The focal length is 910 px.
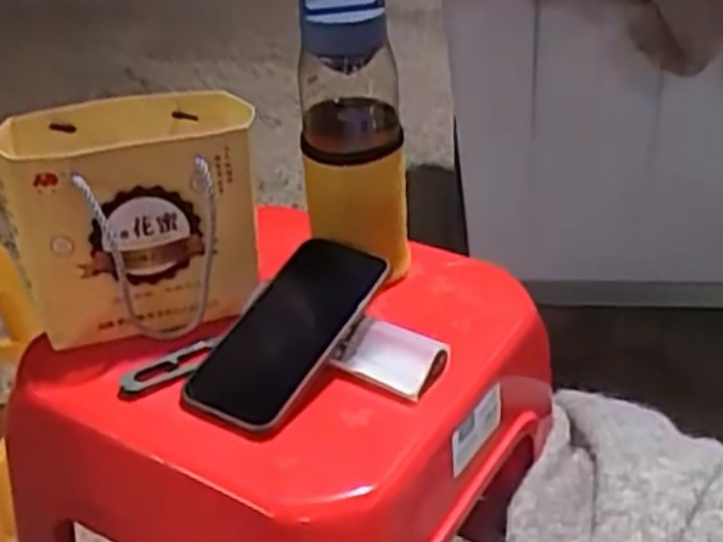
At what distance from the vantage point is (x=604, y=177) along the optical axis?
114.9 centimetres

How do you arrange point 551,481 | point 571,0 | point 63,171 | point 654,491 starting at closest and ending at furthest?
point 63,171, point 654,491, point 551,481, point 571,0

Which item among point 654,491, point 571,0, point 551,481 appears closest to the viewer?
point 654,491

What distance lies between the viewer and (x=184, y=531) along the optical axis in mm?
557

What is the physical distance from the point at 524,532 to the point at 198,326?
0.28 m

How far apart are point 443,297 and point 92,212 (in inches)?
10.18

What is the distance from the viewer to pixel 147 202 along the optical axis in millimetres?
587

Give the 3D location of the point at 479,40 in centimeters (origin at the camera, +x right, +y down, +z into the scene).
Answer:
(13.2, -25.7, 101.2)

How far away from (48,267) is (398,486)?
268mm

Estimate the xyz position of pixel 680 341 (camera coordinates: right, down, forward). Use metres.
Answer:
(0.447, 0.099, 1.269)

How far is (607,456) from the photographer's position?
660mm

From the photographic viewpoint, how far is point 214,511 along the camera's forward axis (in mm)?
541

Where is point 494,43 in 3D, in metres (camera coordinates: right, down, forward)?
(0.147, -0.251, 1.003)

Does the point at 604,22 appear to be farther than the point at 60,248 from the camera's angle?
Yes

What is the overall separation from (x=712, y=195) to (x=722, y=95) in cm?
17.8

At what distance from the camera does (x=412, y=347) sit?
59.1cm

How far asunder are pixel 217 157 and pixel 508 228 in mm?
790

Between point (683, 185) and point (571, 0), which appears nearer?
point (571, 0)

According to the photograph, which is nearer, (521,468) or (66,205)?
(66,205)

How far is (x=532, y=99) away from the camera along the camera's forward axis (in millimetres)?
1081

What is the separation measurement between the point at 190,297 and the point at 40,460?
144 millimetres

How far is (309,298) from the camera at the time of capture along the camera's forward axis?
0.64m

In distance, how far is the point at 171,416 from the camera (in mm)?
577
